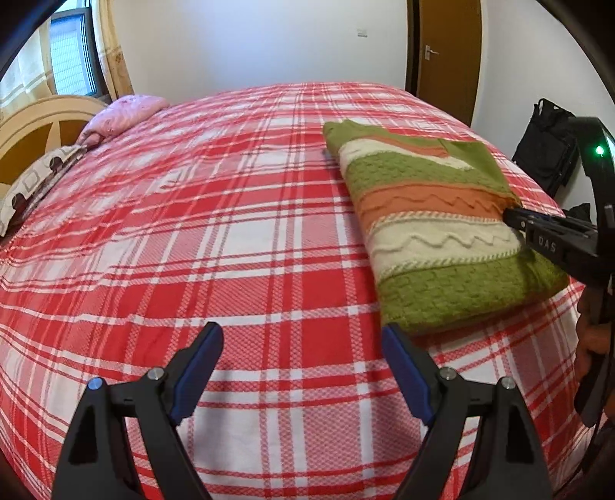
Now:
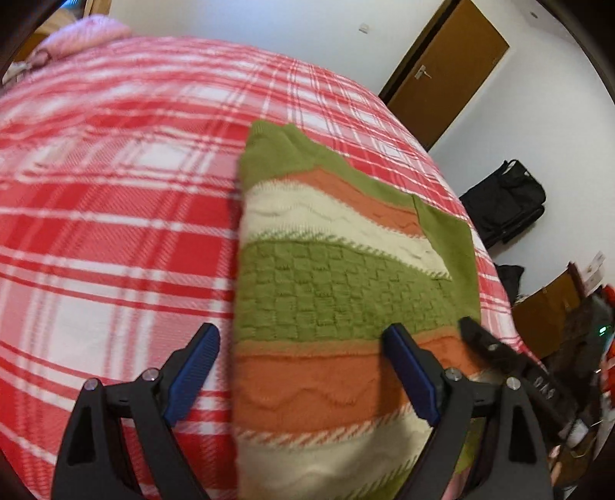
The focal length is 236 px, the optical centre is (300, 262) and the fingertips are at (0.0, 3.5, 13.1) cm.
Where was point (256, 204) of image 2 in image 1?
[345, 151]
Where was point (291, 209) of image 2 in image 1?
[364, 147]
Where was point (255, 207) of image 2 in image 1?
[345, 152]
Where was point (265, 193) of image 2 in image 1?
[347, 146]
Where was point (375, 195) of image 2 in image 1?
[413, 144]
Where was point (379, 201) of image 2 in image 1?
[416, 146]
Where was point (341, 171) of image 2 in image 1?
[386, 135]
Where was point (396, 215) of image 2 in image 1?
[430, 151]
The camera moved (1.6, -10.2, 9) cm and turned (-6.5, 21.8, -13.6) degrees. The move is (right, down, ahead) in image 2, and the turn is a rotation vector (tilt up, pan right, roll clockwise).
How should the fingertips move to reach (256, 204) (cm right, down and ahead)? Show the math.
Match in image 1: (345, 151)
Lens distortion: too large to triangulate
Estimated depth: about 12.5 cm
Right of the camera = (x - centre x) * depth / focal length = (256 - 300) * 12.5 / 236 = -2.3 cm
Down from the camera = (y - centre y) * depth / focal length = (204 - 262) * 12.5 / 236 = -3.1 cm
Offset = (right, down, depth) - fingertips = (-2.3, -3.1, 12.5) - (0.0, 3.5, 13.1) = (-2.3, -6.6, -0.6) cm
If I closed now, would that point be between the fingertips? no
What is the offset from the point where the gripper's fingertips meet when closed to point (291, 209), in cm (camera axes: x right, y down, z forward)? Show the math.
Match in image 1: (364, 147)
Lens distortion: too large to triangulate
Estimated depth: about 12.2 cm
Right of the camera = (x - centre x) * depth / focal length = (291 - 300) * 12.2 / 236 = -0.5 cm
Down from the camera = (y - centre y) * depth / focal length = (209 - 262) * 12.2 / 236 = -2.7 cm
Offset = (right, down, depth) - fingertips = (-0.5, -2.7, 12.2) - (0.0, 3.5, 13.1) = (-0.5, -6.2, -0.9) cm
If I closed now, would that point be between the fingertips? no
